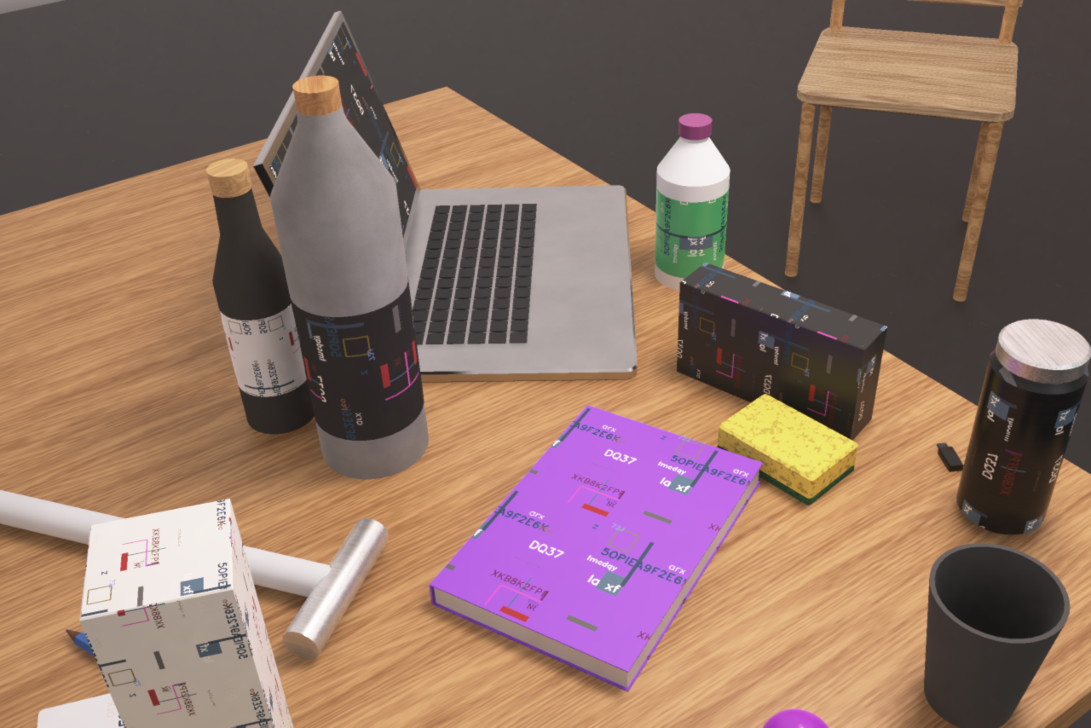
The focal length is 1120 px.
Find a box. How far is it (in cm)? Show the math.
Position in the image: (779, 348)
Opposite edges: (678, 316), (876, 385)
Size in pixels = √((876 − 678)² + (385 − 316)²) = 210 px
True size ≈ 17.2 cm
Distance = focal length × true size / size in pixels = 1120 × 17.2 / 210 = 91.7 cm
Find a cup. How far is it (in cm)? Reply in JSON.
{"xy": [994, 605], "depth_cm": 69.5}
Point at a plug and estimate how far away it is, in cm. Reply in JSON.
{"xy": [949, 458], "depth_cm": 87.4}
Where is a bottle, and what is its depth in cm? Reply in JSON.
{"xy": [256, 308], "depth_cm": 86.8}
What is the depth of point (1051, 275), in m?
2.607
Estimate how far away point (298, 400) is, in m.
0.933
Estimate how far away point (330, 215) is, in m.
0.753
